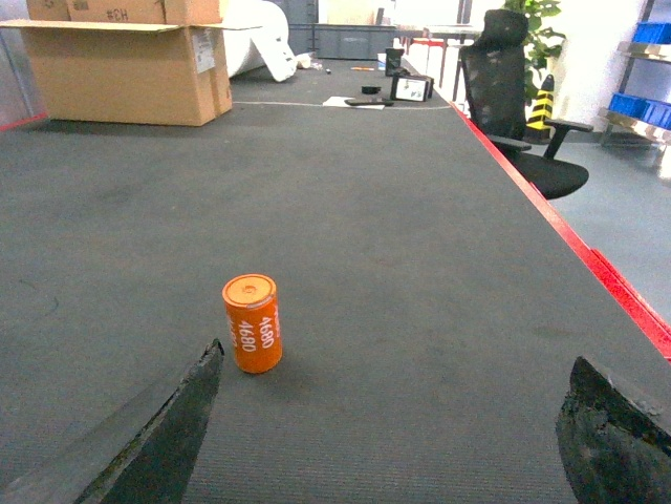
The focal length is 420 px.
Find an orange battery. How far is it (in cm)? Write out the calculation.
Position in the image: (254, 323)
Opposite edges: (248, 274), (257, 373)
Size in the image = sqrt((257 - 248)^2 + (373 - 274)^2) = 99 px
True size: about 9.1 cm
Depth = focal length * true size / size in the image = 420 * 9.1 / 99 = 38.6 cm
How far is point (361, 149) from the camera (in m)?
1.017
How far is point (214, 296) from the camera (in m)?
0.486
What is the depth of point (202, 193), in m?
0.759
